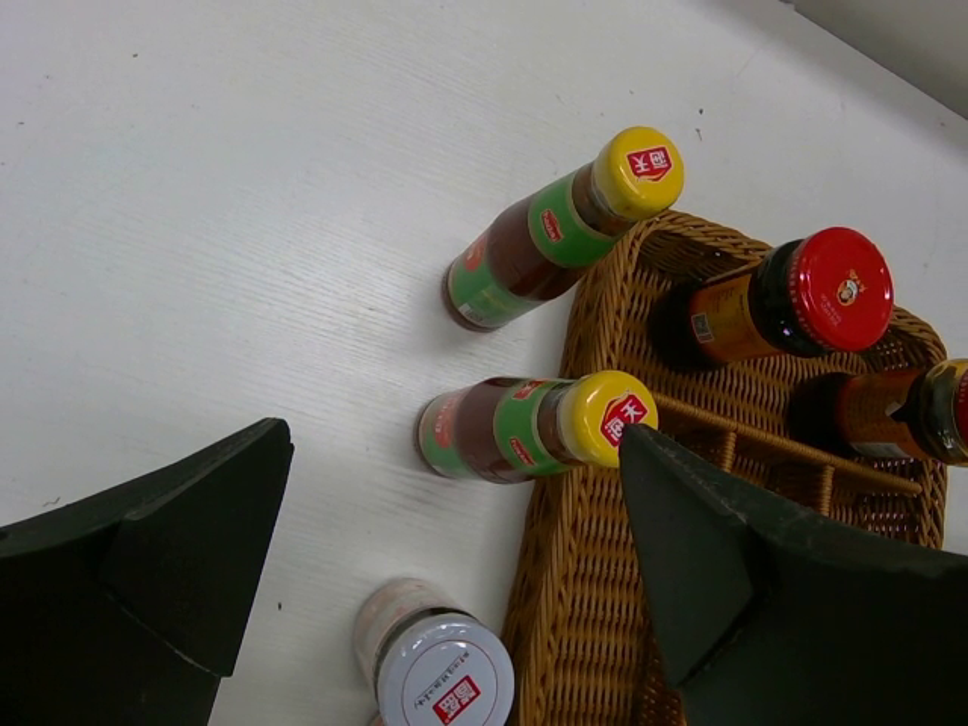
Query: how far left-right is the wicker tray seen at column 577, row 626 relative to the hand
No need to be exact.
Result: 7 centimetres to the right
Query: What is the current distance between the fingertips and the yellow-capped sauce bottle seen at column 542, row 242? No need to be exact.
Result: 14 centimetres
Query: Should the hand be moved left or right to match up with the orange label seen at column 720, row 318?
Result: Right
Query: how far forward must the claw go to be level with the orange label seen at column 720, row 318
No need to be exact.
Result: 17 centimetres
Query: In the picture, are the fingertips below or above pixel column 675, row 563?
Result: Above
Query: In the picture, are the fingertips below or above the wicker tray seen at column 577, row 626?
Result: Above
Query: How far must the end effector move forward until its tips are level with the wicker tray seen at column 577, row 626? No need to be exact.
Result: 3 centimetres
